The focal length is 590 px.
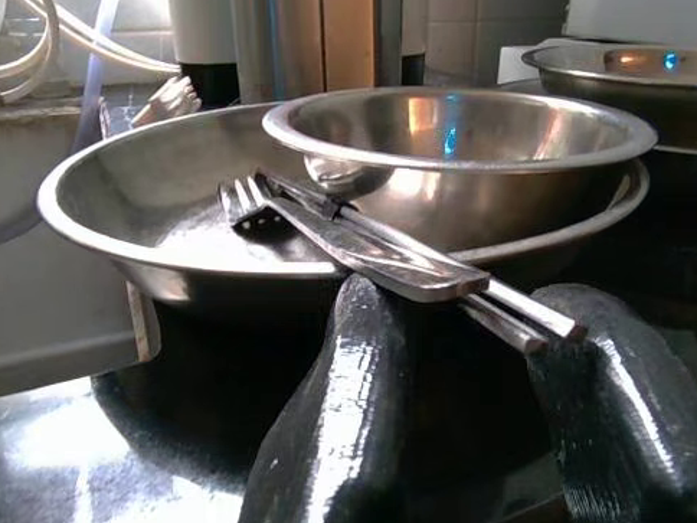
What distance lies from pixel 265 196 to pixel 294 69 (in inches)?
6.83

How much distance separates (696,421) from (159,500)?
0.098m

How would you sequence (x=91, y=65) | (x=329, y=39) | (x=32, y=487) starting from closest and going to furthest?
(x=32, y=487) → (x=329, y=39) → (x=91, y=65)

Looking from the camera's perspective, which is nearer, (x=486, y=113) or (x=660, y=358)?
(x=660, y=358)

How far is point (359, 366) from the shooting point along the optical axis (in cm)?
6.8

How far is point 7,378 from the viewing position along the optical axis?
51.5cm

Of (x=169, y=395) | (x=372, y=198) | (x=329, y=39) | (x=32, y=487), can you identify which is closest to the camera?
(x=32, y=487)

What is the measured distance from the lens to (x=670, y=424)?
0.194 ft

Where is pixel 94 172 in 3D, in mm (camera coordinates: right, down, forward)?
(-86, -30, 204)

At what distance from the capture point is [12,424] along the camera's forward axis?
137 millimetres

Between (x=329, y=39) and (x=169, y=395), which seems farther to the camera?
(x=329, y=39)

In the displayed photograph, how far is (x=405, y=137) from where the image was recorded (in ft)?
0.796

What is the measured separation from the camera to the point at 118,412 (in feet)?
0.462

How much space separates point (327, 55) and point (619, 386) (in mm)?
341

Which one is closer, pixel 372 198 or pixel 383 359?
pixel 383 359

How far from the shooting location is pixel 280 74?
37.2 centimetres

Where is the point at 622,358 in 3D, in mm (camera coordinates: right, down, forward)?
(33, 11, 67)

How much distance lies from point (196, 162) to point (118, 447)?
0.483ft

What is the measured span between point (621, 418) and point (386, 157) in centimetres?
11.9

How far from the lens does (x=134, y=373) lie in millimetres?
154

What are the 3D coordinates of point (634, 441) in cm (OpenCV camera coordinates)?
(3.1, 1.9, 6.0)

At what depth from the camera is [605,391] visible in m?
0.066

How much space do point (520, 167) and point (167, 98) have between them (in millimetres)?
259
